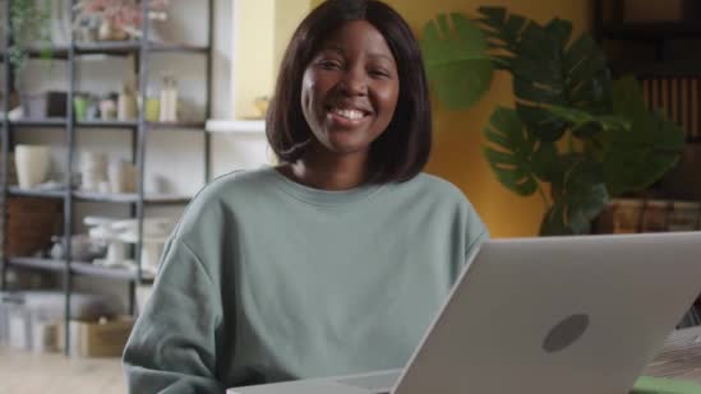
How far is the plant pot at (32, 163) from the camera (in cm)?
631.2
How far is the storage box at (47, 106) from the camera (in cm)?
623.4
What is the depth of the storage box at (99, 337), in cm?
576.6
